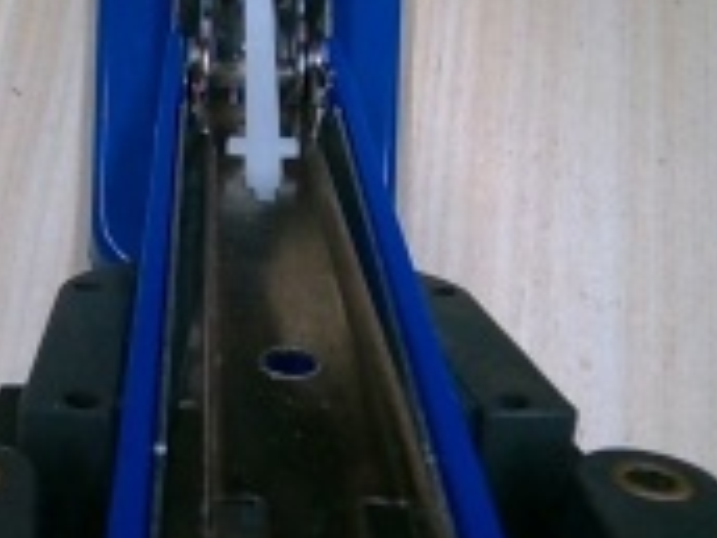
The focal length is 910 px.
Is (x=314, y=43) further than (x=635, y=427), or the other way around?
(x=635, y=427)

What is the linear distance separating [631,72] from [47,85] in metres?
0.11

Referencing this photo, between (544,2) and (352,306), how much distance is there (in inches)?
4.47

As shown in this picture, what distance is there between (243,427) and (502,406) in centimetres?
2.2

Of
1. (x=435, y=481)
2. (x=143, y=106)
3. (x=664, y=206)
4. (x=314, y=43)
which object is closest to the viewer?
(x=435, y=481)

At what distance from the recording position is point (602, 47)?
180 millimetres

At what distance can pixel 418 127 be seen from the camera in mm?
168

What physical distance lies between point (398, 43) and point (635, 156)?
47mm

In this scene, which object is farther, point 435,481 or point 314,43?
point 314,43

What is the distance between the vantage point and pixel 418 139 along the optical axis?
166mm

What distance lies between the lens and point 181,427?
7.4 centimetres

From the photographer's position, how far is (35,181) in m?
0.15

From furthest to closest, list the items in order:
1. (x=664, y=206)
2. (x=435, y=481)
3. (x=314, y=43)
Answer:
(x=664, y=206)
(x=314, y=43)
(x=435, y=481)

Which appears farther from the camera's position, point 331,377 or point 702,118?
point 702,118

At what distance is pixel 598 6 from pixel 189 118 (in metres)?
0.10

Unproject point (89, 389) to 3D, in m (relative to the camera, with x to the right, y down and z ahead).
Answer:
(-0.023, 0.010, 0.075)

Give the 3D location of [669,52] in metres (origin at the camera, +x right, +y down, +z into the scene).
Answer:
(0.055, -0.039, 0.182)

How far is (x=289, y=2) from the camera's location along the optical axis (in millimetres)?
122

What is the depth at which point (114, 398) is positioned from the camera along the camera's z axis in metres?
0.07

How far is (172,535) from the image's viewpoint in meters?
0.07

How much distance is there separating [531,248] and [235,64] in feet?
0.22

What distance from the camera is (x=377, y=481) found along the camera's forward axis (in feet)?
0.23

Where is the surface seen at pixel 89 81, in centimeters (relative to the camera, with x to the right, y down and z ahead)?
(-4.9, -3.4, 16.1)
